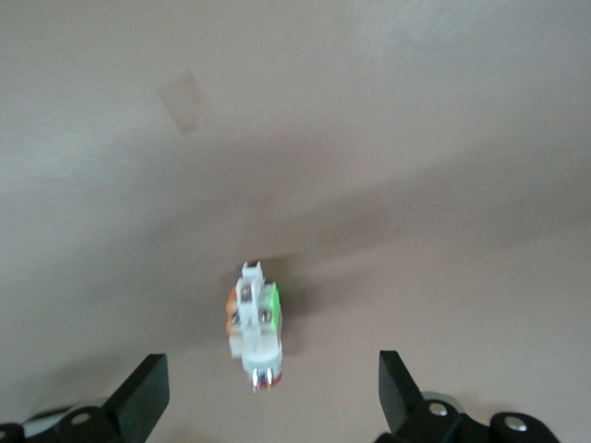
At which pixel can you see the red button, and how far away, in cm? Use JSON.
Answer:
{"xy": [254, 323], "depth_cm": 21.5}

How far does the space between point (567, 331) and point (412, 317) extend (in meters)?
0.113

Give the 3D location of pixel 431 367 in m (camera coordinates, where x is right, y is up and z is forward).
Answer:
(0.100, -0.107, 0.267)

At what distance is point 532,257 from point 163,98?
25.0 cm

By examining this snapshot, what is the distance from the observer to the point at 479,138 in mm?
207

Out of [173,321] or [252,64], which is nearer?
[252,64]

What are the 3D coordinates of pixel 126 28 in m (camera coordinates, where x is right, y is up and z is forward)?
(-0.091, 0.104, 0.187)

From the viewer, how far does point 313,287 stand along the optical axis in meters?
0.243

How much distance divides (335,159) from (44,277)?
0.691 feet

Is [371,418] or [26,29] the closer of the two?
[26,29]

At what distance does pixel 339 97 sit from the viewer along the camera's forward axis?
199 millimetres

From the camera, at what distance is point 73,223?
227mm

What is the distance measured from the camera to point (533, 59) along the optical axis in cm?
19.1

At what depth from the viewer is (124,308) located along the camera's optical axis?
25.0cm

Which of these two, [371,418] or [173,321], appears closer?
[173,321]

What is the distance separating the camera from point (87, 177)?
21.7 cm

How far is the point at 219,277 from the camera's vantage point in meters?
0.241

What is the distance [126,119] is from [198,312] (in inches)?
5.26
